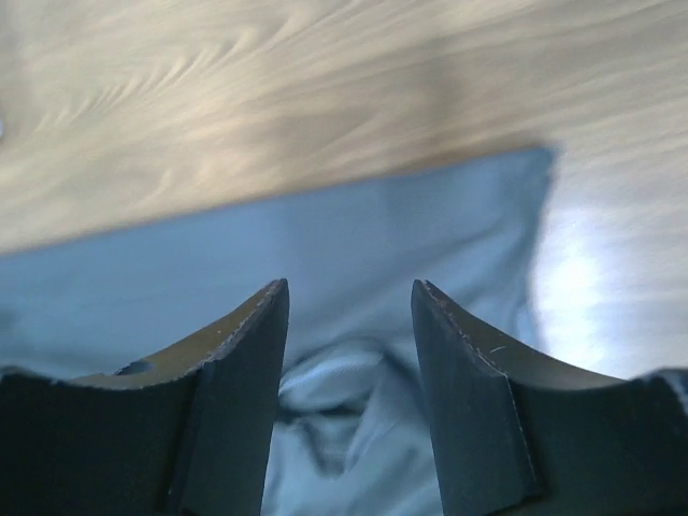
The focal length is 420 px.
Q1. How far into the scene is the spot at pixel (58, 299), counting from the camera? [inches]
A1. 14.8 in.

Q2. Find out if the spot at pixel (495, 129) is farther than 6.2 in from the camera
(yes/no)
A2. Yes.

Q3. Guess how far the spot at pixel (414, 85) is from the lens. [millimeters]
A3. 254 mm.

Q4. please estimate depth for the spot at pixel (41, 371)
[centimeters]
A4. 39.9 cm.

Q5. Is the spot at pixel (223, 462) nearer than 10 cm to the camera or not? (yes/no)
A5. Yes.

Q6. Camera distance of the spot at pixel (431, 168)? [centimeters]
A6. 25.7 cm.

